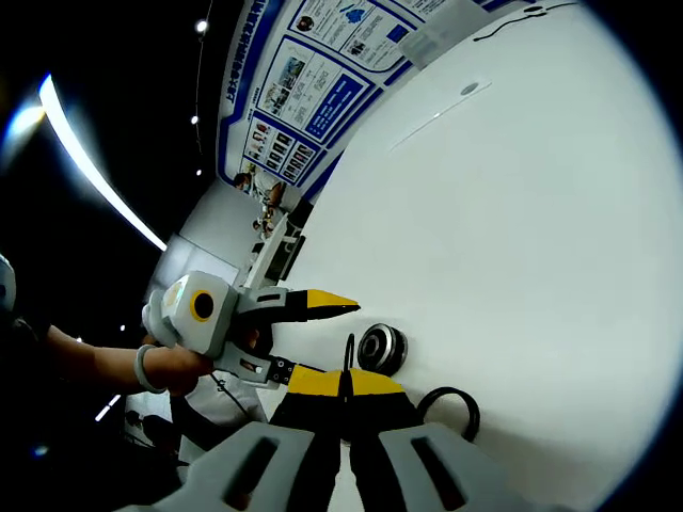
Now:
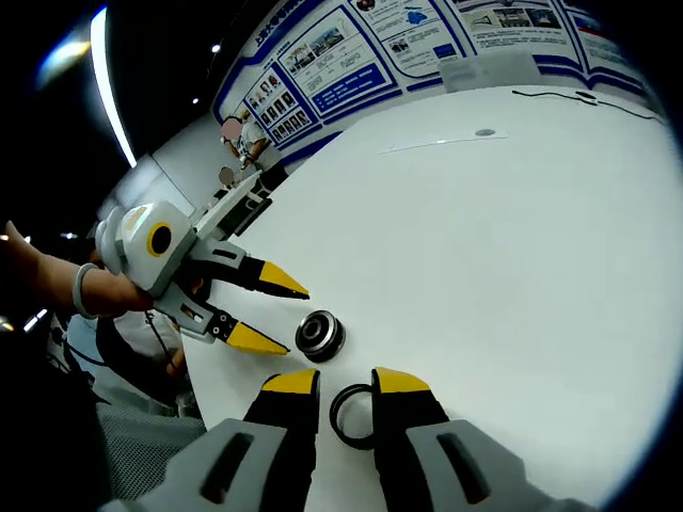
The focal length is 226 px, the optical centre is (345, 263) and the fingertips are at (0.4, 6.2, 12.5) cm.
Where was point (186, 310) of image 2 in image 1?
[245, 364]
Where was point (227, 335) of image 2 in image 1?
[288, 378]
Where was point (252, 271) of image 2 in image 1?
[299, 303]
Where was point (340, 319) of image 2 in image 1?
[396, 327]
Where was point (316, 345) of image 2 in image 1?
[379, 360]
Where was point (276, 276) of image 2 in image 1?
[322, 299]
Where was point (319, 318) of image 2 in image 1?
[375, 333]
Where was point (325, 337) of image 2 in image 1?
[385, 350]
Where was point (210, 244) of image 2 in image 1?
[253, 294]
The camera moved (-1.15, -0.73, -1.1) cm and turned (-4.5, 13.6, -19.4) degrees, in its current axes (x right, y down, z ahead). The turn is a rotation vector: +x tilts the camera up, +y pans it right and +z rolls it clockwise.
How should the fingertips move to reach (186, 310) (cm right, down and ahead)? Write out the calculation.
Same point in image 1: (245, 364)
Lens distortion: too large to triangulate
Estimated depth: about 15.9 cm
Right of the camera: about -14.0 cm
Down from the camera: about 4.2 cm
Offset = (right, down, depth) - fingertips = (-14.0, 4.2, 15.9) - (0.4, 6.2, 12.5) = (-14.4, -2.0, 3.4) cm
Between the fingers? no
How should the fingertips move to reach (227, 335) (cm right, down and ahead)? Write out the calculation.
Same point in image 1: (288, 378)
Lens distortion: too large to triangulate
Estimated depth: about 15.7 cm
Right of the camera: about -9.4 cm
Down from the camera: about 5.8 cm
Offset = (right, down, depth) - fingertips = (-9.4, 5.8, 15.7) - (0.4, 6.2, 12.5) = (-9.8, -0.4, 3.2) cm
Between the fingers? no
